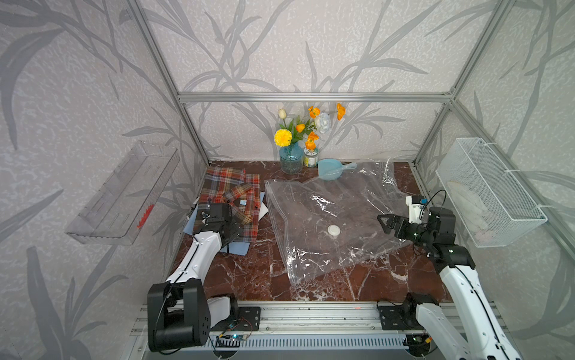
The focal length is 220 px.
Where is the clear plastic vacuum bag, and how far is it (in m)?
(325, 230), 0.963 m
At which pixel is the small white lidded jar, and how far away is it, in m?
(310, 157), 1.162 m
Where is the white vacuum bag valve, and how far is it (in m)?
(333, 229), 0.949 m
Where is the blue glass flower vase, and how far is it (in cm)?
(291, 155), 111.1 cm
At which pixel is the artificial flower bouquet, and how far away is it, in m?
(341, 111), 0.952 m
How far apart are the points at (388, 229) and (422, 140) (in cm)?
70.0
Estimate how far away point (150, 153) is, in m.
0.808
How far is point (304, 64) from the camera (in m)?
0.881
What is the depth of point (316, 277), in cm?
84.1
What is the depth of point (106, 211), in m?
0.641
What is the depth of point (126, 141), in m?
0.715
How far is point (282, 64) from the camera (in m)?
0.880
